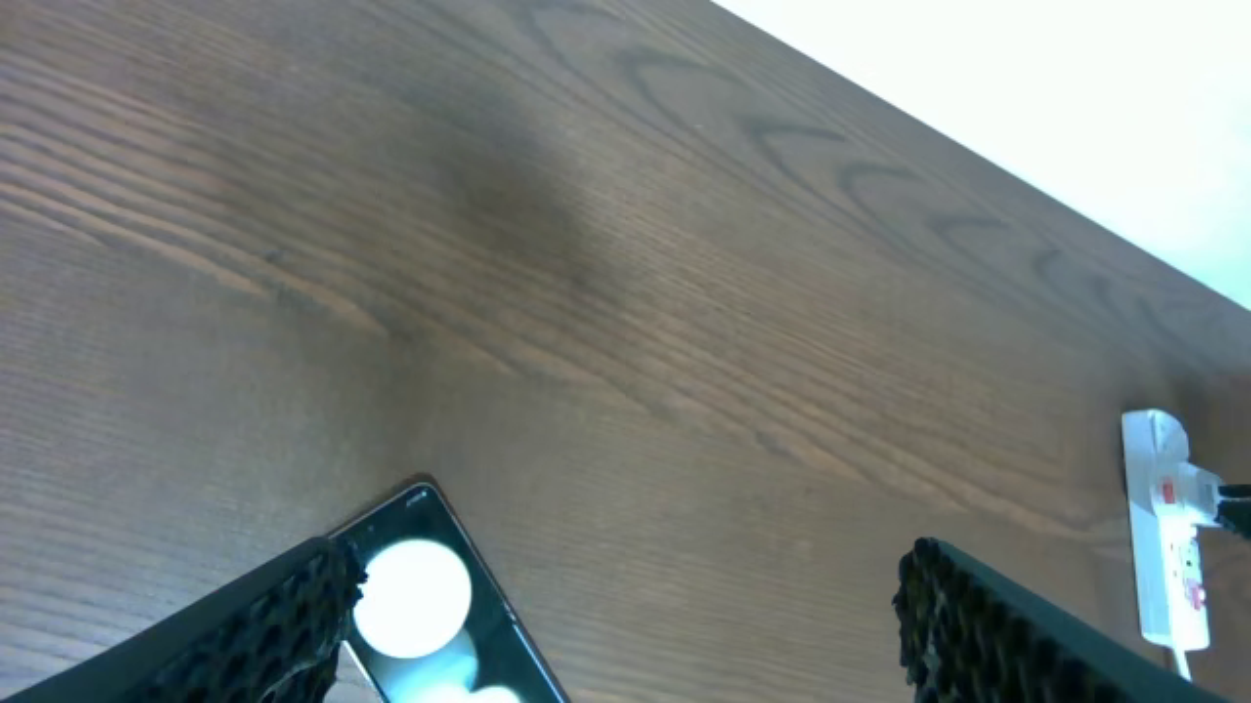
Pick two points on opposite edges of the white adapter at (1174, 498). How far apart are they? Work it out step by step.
Actual span ≈ 20.3 cm
Edges: (1167, 414), (1188, 649)
Apparent span = √((1188 − 1167)² + (649 − 414)²) = 236 px
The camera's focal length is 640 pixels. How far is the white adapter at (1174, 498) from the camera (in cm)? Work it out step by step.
Depth = focal length × actual span ÷ apparent span = 640 × 20.3 ÷ 236 = 55.1 cm
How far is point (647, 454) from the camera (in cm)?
39.4
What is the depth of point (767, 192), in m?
0.491
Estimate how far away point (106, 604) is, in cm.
27.2
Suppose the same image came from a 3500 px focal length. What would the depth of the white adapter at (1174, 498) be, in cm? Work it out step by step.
Depth = focal length × actual span ÷ apparent span = 3500 × 20.3 ÷ 236 = 301.1 cm
